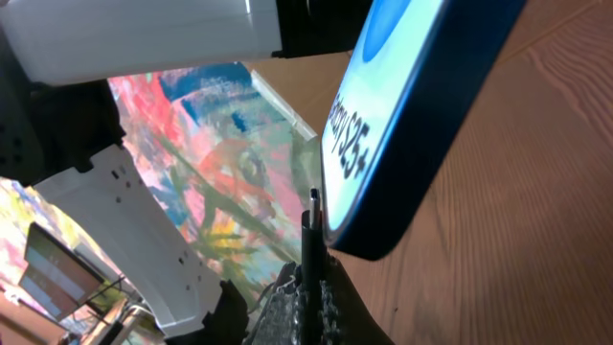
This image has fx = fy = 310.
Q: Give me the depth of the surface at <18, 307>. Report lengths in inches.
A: 95.8 in
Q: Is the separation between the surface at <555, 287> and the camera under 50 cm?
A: yep
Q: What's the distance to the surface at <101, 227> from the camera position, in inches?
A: 10.3 in
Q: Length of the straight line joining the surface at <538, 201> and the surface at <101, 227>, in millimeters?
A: 425 mm
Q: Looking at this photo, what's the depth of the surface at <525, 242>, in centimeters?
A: 30.2 cm
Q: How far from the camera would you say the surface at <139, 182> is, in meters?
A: 0.298 m
